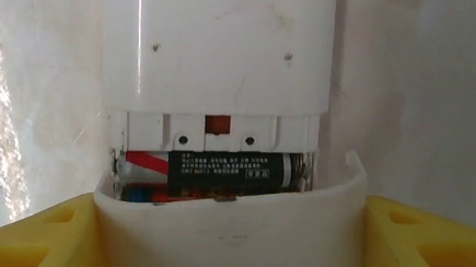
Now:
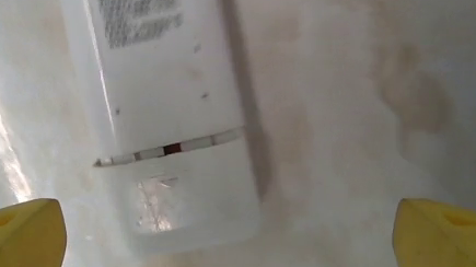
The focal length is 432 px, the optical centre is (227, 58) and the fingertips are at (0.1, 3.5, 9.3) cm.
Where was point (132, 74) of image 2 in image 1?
out of view
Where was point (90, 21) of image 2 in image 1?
out of view
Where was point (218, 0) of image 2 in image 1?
out of view
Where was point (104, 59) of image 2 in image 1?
out of view
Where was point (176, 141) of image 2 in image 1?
[227, 113]
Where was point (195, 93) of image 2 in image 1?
[275, 50]
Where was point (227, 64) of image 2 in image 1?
[330, 18]
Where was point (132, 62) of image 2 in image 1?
out of view
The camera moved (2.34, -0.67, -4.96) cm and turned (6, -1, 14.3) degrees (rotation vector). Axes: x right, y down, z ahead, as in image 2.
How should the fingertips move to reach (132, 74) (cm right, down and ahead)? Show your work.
Same point in image 1: out of view, so can't triangulate
Depth ≈ 14.3 cm
Right of the camera = (x − centre x) × depth ÷ focal length = (132 − 227) × 14.3 ÷ 432 = -3.1 cm
Down from the camera = (y − centre y) × depth ÷ focal length = (74 − 58) × 14.3 ÷ 432 = 0.5 cm
From the fingertips = (right, down, depth) − fingertips = (-3.1, 0.5, 14.3) − (0.1, 3.5, 9.3) = (-3.2, -3.0, 5.0) cm
Would the fingertips close on that exact spot? no
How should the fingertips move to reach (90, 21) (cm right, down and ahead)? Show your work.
Same point in image 1: out of view, so can't triangulate
Depth ≈ 14.2 cm
Right of the camera = (x − centre x) × depth ÷ focal length = (90 − 227) × 14.2 ÷ 432 = -4.5 cm
Down from the camera = (y − centre y) × depth ÷ focal length = (21 − 58) × 14.2 ÷ 432 = -1.2 cm
From the fingertips = (right, down, depth) − fingertips = (-4.5, -1.2, 14.2) − (0.1, 3.5, 9.3) = (-4.6, -4.7, 4.9) cm
Would the fingertips close on that exact spot? no
